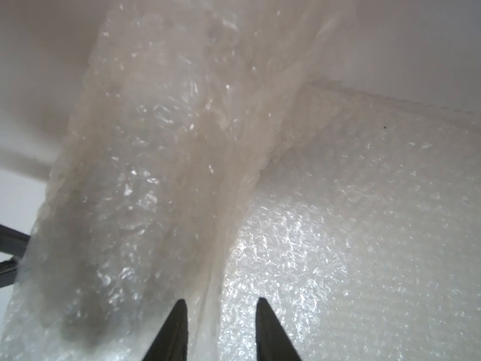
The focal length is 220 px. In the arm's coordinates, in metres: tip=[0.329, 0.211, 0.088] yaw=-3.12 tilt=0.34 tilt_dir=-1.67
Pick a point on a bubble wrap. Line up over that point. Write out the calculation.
Bubble wrap: pixel (372, 231)
Going straight down, the gripper lands at: (214, 247)
Error right in the picture ≈ 0.124 m
Error up in the picture ≈ 0.012 m
Picture right, in the arm's axes = (cos(yaw), sin(yaw)) = (cos(-3.12), sin(-3.12)) = (-1.000, -0.022)
Picture up, in the arm's axes = (-sin(yaw), cos(yaw)) = (0.022, -1.000)
Move = error right × picture right + error up × picture up = 0.124 × (-1.000, -0.022) + 0.012 × (0.022, -1.000) = (-0.124, -0.015) m
New position = tip + move = (0.329, 0.211) + (-0.124, -0.015) = (0.205, 0.196) m
Distance to move = √((-0.124)² + (-0.015)²) = 0.125 m
Lined up to begin with (within 0.02 m)? 0.125 ≥ 0.02, so no
